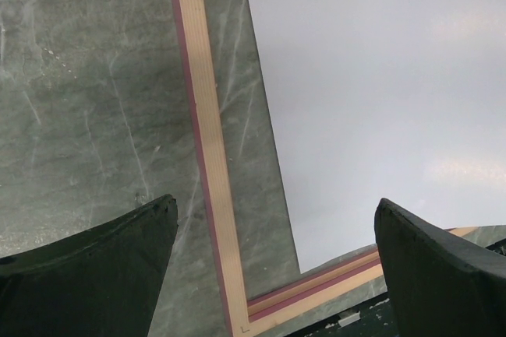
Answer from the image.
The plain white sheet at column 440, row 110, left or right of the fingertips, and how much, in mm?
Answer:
right 161 millimeters
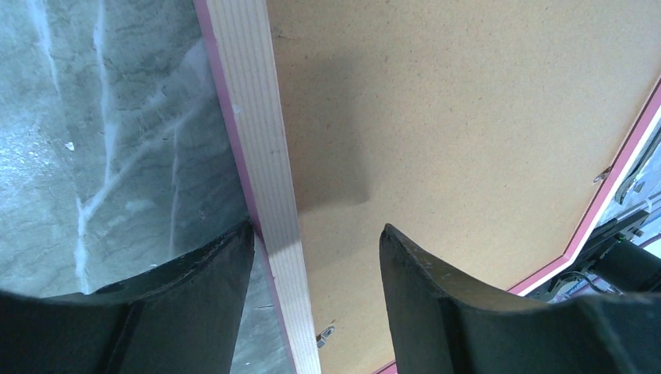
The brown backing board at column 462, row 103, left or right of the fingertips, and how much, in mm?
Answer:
right 72 millimeters
